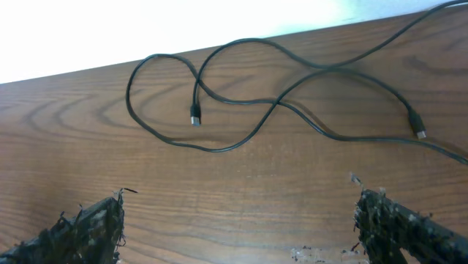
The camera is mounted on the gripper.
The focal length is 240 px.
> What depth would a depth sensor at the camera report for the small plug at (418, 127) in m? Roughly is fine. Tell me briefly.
The camera is 0.27 m from the small plug at (418, 127).
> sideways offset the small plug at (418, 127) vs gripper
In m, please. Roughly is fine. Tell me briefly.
From here, 0.21 m to the right.
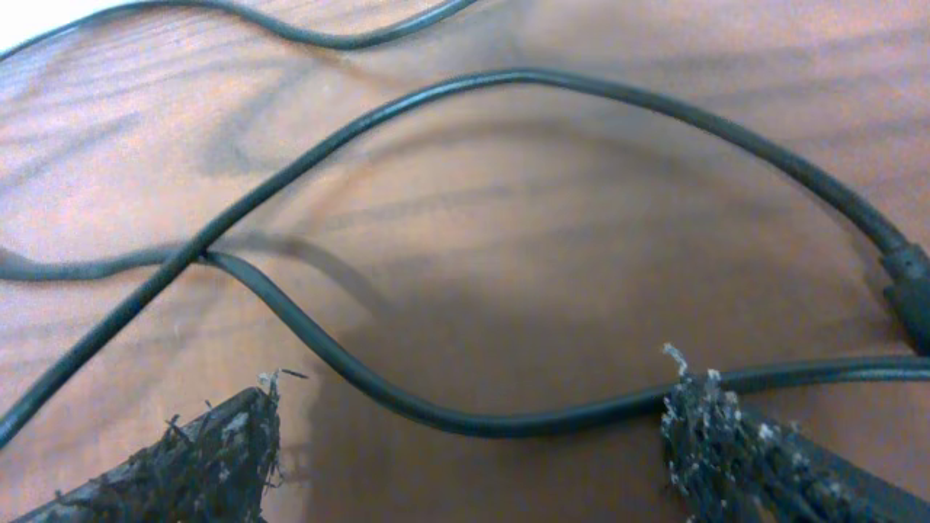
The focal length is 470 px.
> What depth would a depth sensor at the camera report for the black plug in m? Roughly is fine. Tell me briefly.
The camera is 0.10 m from the black plug.
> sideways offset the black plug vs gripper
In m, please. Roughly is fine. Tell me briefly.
From here, 0.10 m to the right.
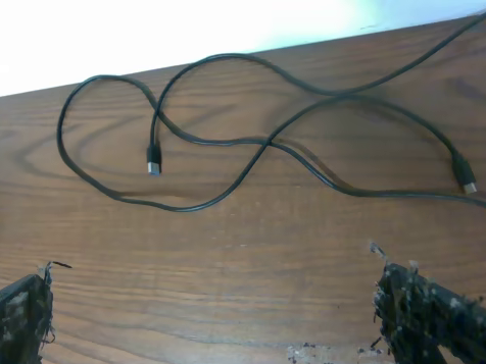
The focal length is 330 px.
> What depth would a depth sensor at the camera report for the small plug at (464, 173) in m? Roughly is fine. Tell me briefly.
The camera is 0.27 m from the small plug at (464, 173).
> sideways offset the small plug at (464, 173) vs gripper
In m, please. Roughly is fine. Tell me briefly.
From here, 0.21 m to the right.
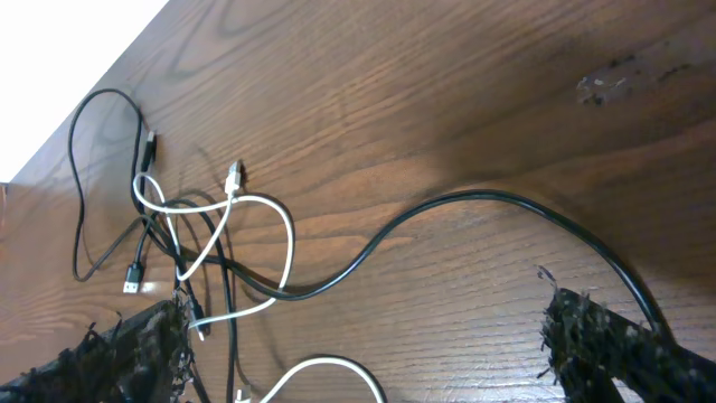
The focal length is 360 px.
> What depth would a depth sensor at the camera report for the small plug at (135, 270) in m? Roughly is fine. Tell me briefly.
The camera is 0.37 m from the small plug at (135, 270).
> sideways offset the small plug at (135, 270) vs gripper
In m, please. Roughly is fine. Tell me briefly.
From here, 0.23 m to the left.
